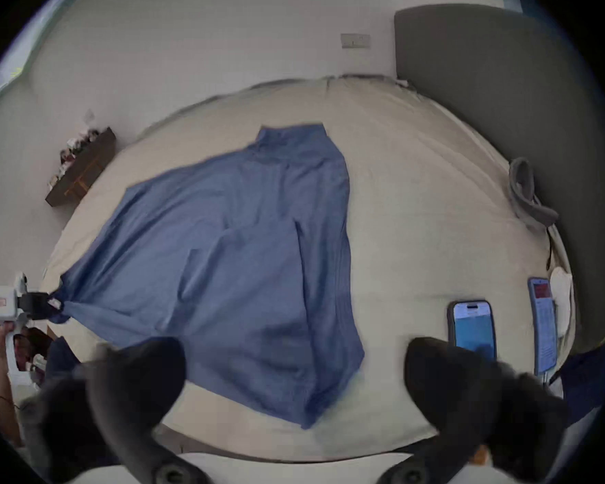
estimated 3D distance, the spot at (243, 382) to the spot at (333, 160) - 0.39 m
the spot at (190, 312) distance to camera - 0.22 m
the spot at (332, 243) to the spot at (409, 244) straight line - 0.11 m
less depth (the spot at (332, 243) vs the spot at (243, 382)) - The spot at (243, 382)
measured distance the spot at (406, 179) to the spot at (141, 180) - 0.75 m
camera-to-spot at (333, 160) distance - 0.36 m
